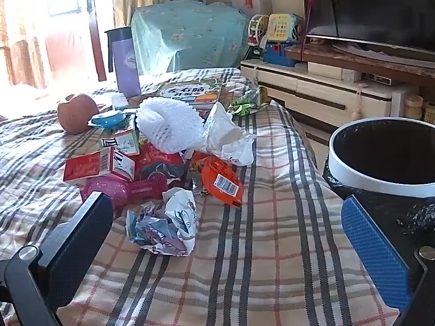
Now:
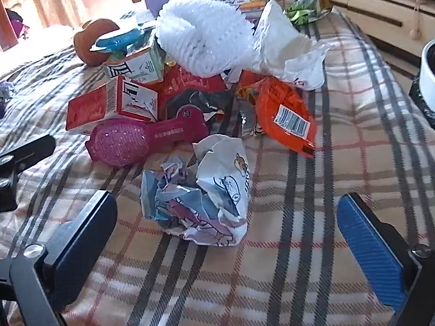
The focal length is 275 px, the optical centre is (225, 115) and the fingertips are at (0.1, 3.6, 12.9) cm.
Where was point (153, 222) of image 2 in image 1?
[133, 243]
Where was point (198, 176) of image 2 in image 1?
[165, 210]
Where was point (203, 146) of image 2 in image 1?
[168, 194]
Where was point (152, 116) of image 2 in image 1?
[130, 177]
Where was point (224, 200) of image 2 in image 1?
[181, 225]
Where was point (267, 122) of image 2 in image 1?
[209, 185]
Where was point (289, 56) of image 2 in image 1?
[226, 142]
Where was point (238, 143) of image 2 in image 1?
[190, 193]
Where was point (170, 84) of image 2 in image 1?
[144, 156]
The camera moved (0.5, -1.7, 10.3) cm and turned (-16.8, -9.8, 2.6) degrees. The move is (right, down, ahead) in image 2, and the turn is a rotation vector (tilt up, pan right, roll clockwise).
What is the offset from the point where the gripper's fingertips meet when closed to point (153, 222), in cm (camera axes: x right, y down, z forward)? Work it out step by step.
Match in image 1: (133, 243)
Lens distortion: too large to triangulate
Depth ≈ 17.2 cm
Right of the camera ≈ -4.8 cm
Down from the camera ≈ 7.3 cm
Offset = (right, down, depth) - fingertips = (-4.8, 7.3, 17.2) - (0.1, 3.6, 12.9) = (-4.9, 3.7, 4.3) cm
Would the fingertips close on that exact spot? no
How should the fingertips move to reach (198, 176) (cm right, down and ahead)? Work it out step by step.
Match in image 1: (165, 210)
Lens distortion: too large to triangulate
Depth ≈ 13.5 cm
Right of the camera = (x - centre x) * depth / focal length = (198 - 225) * 13.5 / 275 = -1.3 cm
Down from the camera = (y - centre y) * depth / focal length = (176 - 115) * 13.5 / 275 = 3.0 cm
Offset = (right, down, depth) - fingertips = (-1.3, 3.0, 13.5) - (0.1, 3.6, 12.9) = (-1.4, -0.6, 0.6) cm
Would the fingertips close on that exact spot? maybe
